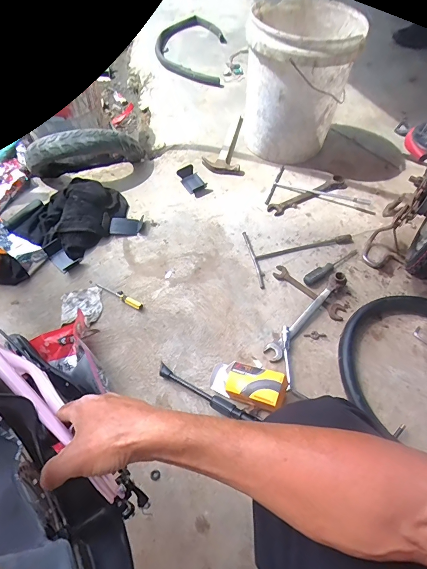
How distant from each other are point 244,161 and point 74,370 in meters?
0.82

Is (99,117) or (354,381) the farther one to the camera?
(99,117)

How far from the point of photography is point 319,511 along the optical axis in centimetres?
27.0

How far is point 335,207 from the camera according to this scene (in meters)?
1.04

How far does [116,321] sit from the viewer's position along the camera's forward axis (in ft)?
2.77

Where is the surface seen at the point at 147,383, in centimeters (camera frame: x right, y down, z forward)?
(-14.6, 21.8, 74.7)

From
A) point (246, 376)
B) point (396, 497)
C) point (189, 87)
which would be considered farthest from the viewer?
point (189, 87)

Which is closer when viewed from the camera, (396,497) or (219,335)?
(396,497)

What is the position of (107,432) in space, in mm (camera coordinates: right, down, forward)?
(-97, 135, 309)

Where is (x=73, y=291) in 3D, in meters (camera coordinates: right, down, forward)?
(-0.369, 0.020, 0.898)

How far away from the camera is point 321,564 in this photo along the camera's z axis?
0.31 metres

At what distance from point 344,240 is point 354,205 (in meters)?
0.17

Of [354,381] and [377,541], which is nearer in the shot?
[377,541]

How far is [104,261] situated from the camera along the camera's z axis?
96.2 centimetres

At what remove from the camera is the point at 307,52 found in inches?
33.53

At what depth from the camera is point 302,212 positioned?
100.9cm

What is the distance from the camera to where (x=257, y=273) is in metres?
0.88

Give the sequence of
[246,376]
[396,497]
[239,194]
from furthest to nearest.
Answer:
[239,194] → [246,376] → [396,497]

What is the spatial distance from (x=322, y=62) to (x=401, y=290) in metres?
0.63

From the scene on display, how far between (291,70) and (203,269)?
579 millimetres

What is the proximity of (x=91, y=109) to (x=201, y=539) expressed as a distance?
1.33 meters

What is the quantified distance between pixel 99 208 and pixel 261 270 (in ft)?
1.68

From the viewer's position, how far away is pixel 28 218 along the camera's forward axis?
3.406 feet
